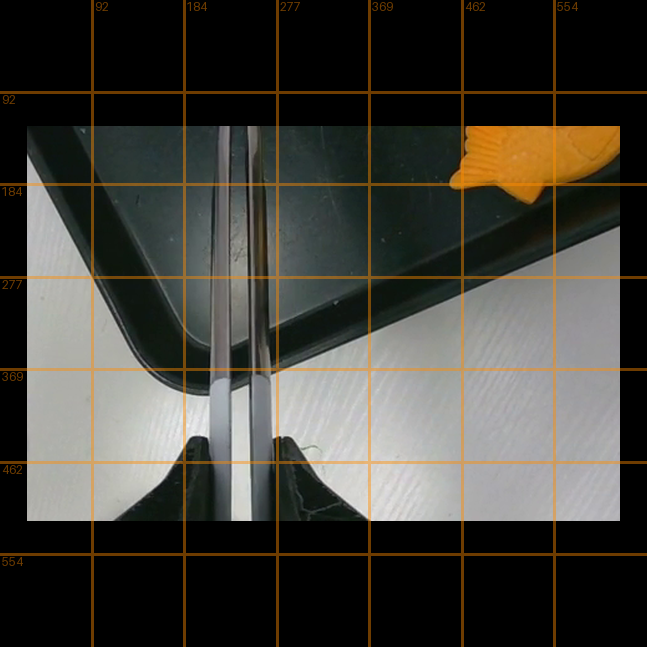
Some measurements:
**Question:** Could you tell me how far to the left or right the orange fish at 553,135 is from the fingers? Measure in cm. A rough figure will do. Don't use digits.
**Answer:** right eleven centimetres

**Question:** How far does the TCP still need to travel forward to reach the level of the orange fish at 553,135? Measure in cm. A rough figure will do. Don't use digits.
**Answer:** ten centimetres

